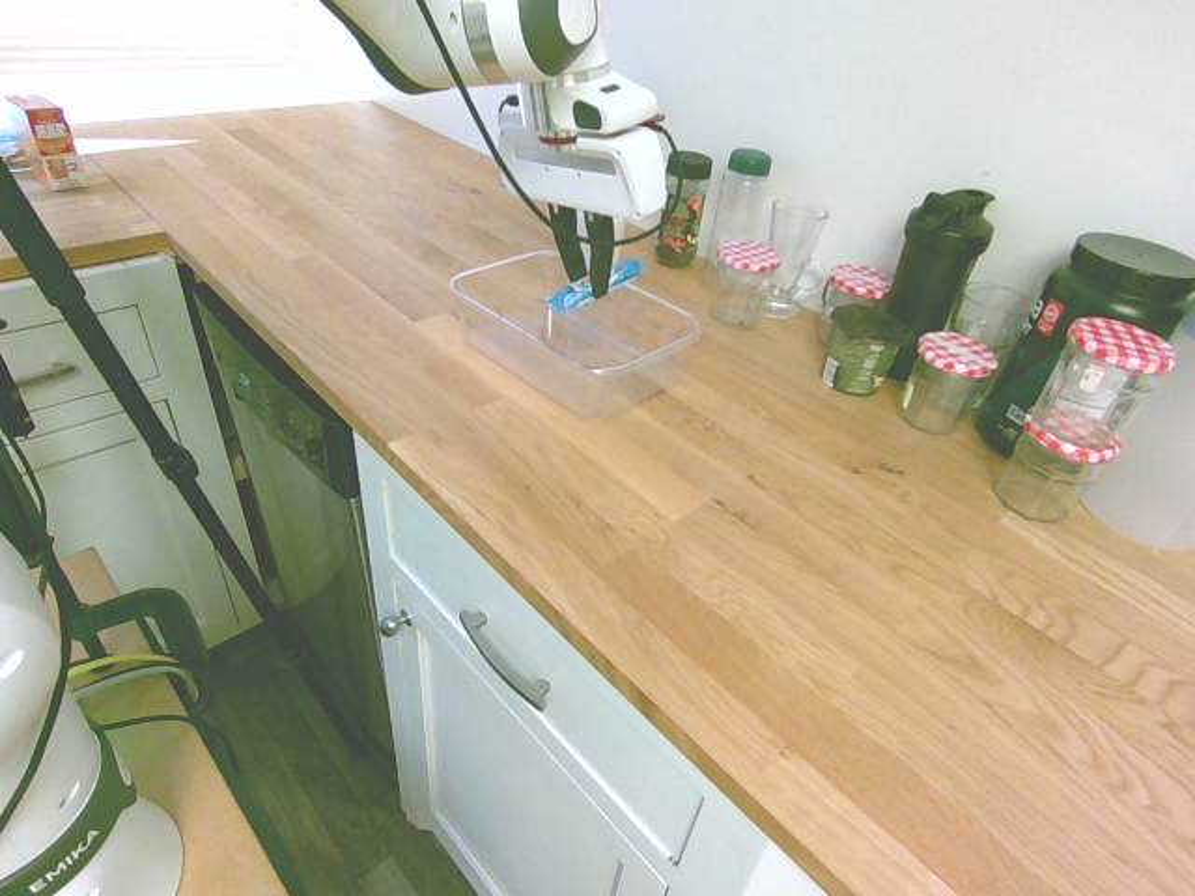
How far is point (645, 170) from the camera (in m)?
0.64
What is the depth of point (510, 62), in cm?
54.6
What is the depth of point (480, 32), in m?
0.53
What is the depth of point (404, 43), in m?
0.55
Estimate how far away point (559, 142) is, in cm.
67.0
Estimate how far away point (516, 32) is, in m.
0.53
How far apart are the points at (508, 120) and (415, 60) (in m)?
0.17
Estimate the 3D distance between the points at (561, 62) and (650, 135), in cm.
11.6
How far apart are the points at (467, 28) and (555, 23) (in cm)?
6.5
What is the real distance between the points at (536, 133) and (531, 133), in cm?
0.8
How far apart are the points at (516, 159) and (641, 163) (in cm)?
16.4
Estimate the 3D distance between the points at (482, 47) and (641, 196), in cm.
18.1
